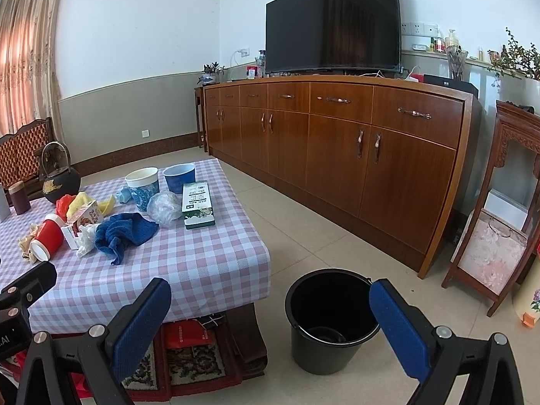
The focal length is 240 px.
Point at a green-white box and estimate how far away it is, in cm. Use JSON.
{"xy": [197, 211], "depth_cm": 39.0}
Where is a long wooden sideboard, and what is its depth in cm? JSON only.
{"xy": [377, 155], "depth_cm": 90.8}
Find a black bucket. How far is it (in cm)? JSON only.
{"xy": [330, 317], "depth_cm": 67.2}
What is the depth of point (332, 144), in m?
1.100
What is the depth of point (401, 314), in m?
0.077
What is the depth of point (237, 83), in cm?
162.3
